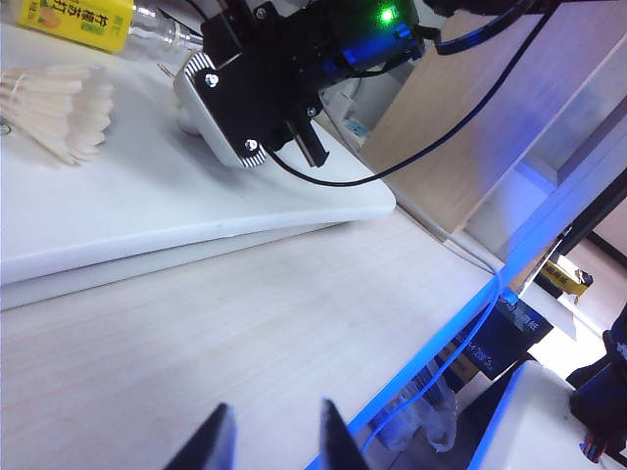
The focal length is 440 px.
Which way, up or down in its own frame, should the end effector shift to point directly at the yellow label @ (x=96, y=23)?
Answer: up
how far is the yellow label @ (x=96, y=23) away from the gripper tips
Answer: 420 millimeters
